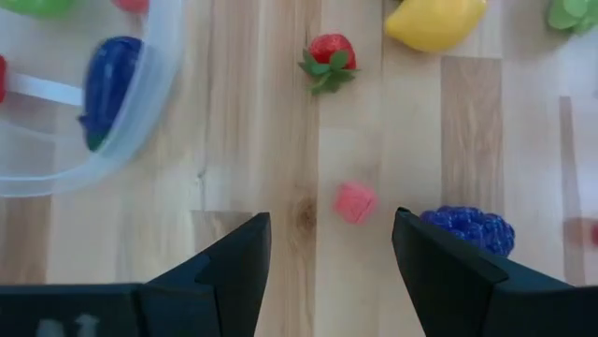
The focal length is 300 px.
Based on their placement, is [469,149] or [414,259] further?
[469,149]

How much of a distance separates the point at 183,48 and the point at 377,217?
0.581 ft

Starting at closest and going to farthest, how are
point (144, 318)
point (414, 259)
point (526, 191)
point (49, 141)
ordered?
point (144, 318)
point (414, 259)
point (49, 141)
point (526, 191)

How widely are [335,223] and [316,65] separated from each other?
103 millimetres

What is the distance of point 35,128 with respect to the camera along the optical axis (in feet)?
0.638

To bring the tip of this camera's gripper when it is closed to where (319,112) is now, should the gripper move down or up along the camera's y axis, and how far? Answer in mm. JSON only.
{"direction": "up", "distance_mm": 60}

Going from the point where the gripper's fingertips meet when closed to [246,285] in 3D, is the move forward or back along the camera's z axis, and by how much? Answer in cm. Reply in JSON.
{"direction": "back", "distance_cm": 3.4}

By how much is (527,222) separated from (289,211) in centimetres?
17.0

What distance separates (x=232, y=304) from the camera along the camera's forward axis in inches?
2.63

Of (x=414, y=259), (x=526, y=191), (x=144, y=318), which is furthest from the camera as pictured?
(x=526, y=191)

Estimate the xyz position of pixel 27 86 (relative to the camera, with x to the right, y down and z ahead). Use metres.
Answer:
(-0.178, -0.055, 0.194)

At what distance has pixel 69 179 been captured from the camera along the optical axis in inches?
6.55

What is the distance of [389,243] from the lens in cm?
20.8

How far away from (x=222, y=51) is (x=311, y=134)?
0.084 meters

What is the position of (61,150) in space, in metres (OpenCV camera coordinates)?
(-0.157, -0.014, 0.195)

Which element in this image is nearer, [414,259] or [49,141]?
[414,259]

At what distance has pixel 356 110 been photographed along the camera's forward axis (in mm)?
212

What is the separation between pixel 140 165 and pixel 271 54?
4.58 inches

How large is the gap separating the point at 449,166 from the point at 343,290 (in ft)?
0.375

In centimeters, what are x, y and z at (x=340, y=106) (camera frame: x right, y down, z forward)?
(2.7, -4.6, 21.1)

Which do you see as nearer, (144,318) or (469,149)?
(144,318)

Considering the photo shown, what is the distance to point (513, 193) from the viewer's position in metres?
0.215

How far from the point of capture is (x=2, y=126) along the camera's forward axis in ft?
0.634

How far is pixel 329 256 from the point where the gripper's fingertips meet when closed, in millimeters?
103

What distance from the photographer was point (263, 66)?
0.689ft

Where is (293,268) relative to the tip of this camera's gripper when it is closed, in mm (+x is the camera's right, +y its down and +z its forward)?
(-16, 45, 93)

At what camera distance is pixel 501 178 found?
21.5 cm
